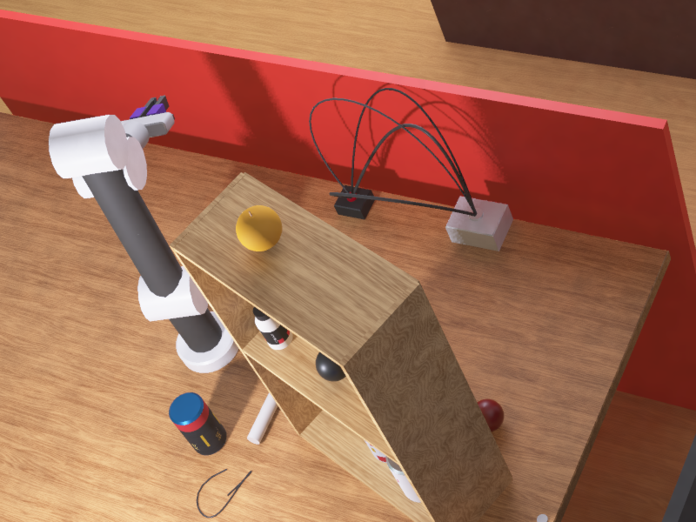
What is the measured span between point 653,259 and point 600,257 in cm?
9.6

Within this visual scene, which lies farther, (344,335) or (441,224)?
(441,224)

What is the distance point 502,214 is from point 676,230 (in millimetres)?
314

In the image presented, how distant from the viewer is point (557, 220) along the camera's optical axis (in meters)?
2.964

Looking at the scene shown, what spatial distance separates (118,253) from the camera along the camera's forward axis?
124.51 inches

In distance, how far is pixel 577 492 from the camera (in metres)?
3.347

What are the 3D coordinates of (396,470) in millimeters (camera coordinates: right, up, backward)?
(79, -341, -2539)

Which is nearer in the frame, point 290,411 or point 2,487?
point 290,411

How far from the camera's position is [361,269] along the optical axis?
7.173 feet

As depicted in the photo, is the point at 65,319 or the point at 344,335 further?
the point at 65,319

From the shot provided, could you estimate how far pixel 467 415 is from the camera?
7.861ft

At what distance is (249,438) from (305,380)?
36.0cm

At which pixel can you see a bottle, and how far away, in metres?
(272,331), 2.476 metres

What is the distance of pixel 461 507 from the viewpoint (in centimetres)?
251.6

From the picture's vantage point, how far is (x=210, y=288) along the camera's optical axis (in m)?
2.418

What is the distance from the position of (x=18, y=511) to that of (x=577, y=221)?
117.1 cm

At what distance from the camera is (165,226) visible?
316.6cm

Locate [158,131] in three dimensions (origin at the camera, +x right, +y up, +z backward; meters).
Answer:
(-0.333, 0.227, -2.739)
